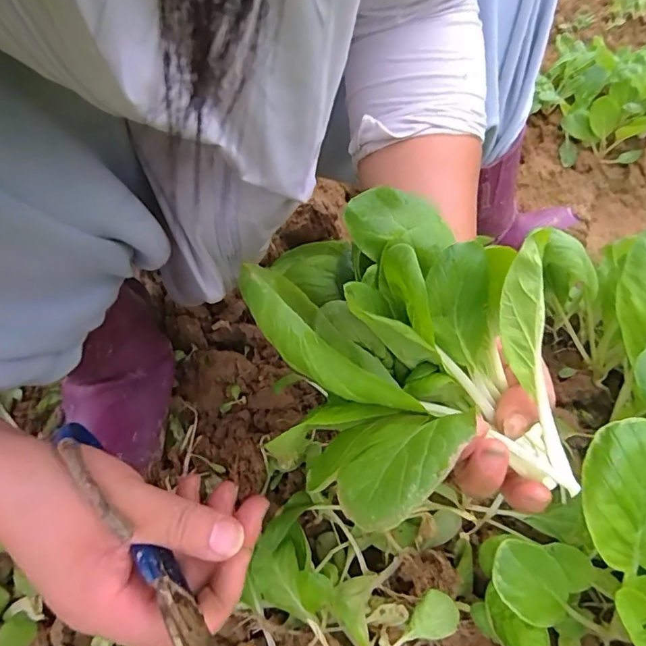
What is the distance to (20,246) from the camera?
0.617 feet

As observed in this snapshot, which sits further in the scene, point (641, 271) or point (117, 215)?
point (641, 271)

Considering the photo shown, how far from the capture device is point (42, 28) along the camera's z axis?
13.4 centimetres

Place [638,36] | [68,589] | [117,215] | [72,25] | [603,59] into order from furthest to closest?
[638,36], [603,59], [117,215], [68,589], [72,25]

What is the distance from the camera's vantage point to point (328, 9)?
0.18 meters

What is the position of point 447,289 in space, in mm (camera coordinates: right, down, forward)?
(48, -13, 189)

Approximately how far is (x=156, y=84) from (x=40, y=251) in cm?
8.6

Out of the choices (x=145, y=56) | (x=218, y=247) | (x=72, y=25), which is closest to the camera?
(x=72, y=25)

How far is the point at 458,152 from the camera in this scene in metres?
0.28

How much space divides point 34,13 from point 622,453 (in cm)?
28.1

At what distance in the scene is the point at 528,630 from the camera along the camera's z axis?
254 mm

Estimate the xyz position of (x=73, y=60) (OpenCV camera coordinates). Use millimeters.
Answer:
(-72, -76, 144)

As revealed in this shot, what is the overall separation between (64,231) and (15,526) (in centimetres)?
12.0

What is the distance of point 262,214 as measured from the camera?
28.7cm

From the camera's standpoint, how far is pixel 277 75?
0.19 meters

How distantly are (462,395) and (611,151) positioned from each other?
2.317ft

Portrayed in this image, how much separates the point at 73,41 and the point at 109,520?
0.16 metres

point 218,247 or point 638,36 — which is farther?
point 638,36

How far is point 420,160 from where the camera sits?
0.28m

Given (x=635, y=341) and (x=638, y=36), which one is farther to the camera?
(x=638, y=36)

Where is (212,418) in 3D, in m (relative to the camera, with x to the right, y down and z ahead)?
(-0.101, 0.087, 0.447)

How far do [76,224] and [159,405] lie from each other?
25.2 cm

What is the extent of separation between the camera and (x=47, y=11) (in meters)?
0.13
